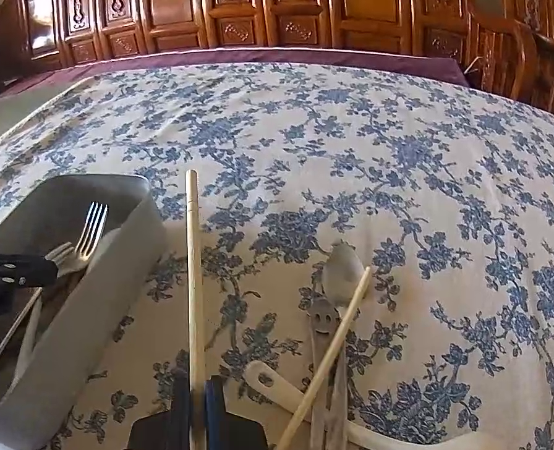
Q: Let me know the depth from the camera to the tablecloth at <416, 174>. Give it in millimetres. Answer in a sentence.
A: Seen from the camera, the tablecloth at <416, 174> lies at a depth of 360 millimetres.
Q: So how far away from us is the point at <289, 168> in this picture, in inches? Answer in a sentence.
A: From the lens, the point at <289, 168> is about 14.7 inches away.
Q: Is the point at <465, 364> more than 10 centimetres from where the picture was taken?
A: Yes
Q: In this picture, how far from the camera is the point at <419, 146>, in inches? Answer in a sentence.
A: The z-distance from the camera to the point at <419, 146> is 16.1 inches.
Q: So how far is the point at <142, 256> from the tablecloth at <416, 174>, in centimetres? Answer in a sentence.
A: From the point at <142, 256> to the tablecloth at <416, 174> it is 26.6 centimetres.
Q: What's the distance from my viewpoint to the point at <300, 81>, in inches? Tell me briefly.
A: The point at <300, 81> is at a depth of 22.6 inches.
